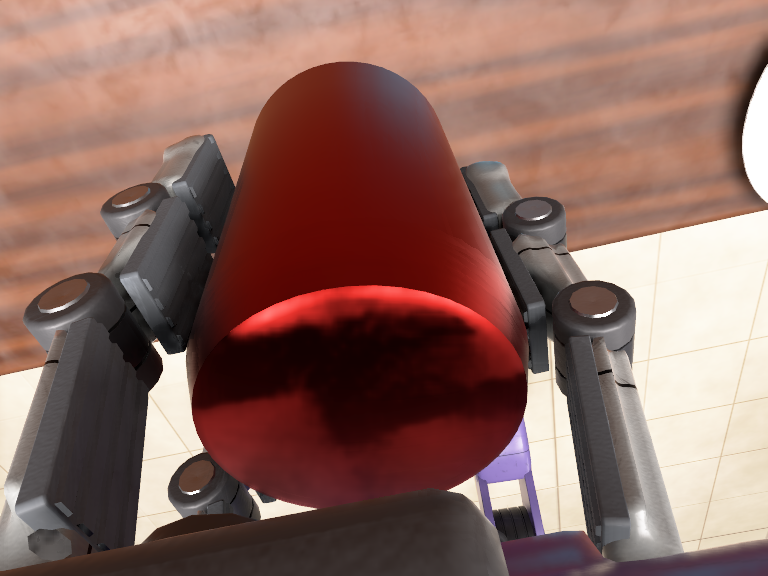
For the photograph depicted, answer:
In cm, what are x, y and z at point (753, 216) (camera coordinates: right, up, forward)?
(101.1, 19.6, 151.5)

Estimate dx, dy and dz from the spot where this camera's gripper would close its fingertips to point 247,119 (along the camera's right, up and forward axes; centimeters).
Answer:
(-11.4, 13.9, 33.2)

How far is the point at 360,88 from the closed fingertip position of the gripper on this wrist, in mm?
45

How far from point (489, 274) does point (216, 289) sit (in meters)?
0.047

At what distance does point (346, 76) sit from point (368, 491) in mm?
110

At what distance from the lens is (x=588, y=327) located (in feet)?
0.325

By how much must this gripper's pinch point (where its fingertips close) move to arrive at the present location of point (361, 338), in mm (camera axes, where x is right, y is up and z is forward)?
(2, -17, -66)

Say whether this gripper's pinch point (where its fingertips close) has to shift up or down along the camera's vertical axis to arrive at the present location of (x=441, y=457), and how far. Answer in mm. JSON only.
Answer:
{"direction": "down", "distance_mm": 42}

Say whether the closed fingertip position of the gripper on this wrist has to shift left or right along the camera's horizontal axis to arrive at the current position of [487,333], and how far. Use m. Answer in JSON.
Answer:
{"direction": "right", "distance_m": 0.023}

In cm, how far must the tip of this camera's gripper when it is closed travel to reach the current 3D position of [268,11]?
36.1

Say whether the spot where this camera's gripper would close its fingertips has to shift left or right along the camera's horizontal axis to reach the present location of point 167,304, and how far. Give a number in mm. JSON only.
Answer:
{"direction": "left", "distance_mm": 35}

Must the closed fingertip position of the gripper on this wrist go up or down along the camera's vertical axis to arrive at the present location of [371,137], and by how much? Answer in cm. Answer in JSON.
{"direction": "up", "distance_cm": 2.4}

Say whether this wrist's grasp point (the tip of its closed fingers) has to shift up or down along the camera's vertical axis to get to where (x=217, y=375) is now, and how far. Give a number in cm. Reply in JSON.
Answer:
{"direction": "down", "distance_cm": 2.3}

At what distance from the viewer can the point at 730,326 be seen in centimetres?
175.8

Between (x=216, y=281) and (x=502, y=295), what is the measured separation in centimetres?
5.0

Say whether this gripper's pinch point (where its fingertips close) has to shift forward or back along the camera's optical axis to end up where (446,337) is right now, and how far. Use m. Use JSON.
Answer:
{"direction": "back", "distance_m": 0.065}

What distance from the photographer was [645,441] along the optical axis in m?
0.086

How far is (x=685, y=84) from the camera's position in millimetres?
492

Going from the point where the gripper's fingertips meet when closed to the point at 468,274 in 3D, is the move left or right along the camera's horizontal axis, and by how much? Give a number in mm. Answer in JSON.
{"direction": "right", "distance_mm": 20}

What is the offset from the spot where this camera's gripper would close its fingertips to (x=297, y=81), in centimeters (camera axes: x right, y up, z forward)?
(-2.0, 5.2, 0.9)
